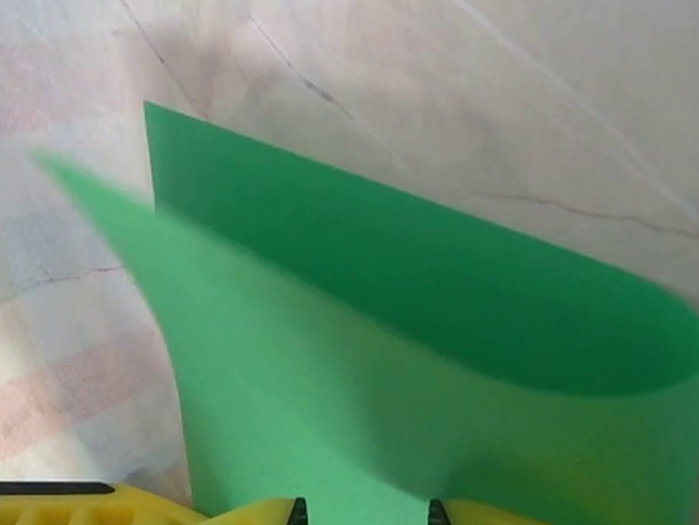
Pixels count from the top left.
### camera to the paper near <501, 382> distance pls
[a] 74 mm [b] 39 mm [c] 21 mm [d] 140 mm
[a]

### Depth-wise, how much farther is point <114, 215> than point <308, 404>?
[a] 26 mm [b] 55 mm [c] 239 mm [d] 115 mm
[a]

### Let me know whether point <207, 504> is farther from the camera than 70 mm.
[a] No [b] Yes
[b]

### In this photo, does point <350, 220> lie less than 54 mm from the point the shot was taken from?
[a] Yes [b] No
[b]

